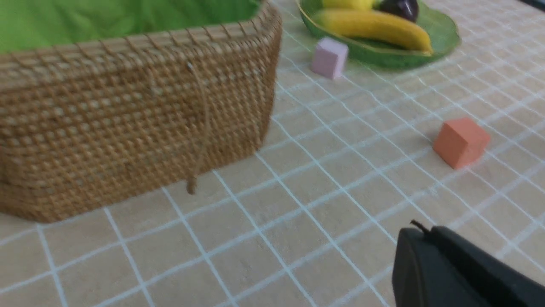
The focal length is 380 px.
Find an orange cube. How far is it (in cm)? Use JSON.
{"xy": [462, 140], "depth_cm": 40.8}
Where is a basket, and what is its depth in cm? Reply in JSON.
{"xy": [135, 111], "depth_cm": 26.5}
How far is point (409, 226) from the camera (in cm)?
35.7
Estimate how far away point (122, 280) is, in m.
0.278
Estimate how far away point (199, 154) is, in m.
0.324
